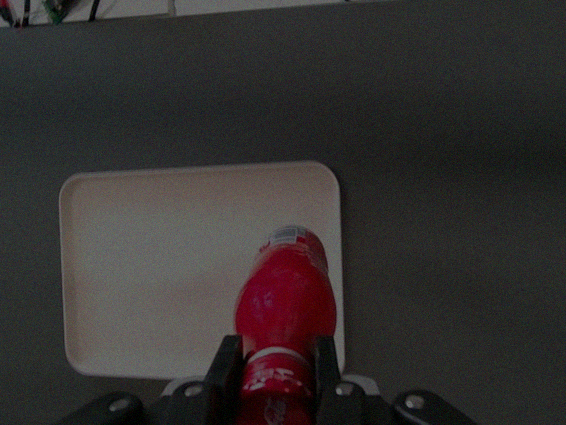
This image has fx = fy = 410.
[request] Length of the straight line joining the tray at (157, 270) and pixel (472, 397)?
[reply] The distance is about 41.2 cm.
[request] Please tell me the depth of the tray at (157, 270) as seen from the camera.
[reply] About 53.0 cm.
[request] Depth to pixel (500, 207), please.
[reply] Its depth is about 44.8 cm.
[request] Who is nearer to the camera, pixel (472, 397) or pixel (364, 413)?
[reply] Pixel (364, 413), I think.
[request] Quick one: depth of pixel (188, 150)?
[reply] Pixel (188, 150) sits about 52.2 cm away.
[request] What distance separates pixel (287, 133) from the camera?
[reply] Its depth is about 49.6 cm.
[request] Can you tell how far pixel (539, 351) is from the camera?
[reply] Somewhere near 43.9 cm.
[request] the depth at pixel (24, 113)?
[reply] It's roughly 56.9 cm from the lens.
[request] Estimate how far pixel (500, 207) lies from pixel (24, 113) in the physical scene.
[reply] roughly 62.6 cm
